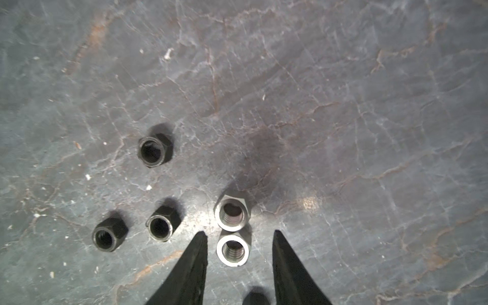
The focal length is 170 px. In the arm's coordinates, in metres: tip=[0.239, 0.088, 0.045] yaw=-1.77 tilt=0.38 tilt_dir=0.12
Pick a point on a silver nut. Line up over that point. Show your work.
Silver nut: at (232, 250)
Going straight down, the gripper lands at: (242, 220)
Error right in the image ≈ -0.008 m
Error up in the image ≈ -0.028 m
Image right, in the arm's axes = (cos(yaw), sin(yaw)) = (cos(-1.77), sin(-1.77)) = (-0.198, -0.980)
Image up, in the arm's axes = (-sin(yaw), cos(yaw)) = (0.980, -0.198)
Move = error right * image right + error up * image up = -0.008 * (-0.198, -0.980) + (-0.028) * (0.980, -0.198) = (-0.026, 0.013) m
New position = tip + move = (0.239, 0.088) + (-0.026, 0.013) = (0.213, 0.101) m
Distance to move = sqrt((-0.026)^2 + 0.013^2) = 0.029 m
Lined up before moving (within 0.02 m)? 0.029 >= 0.02, so no
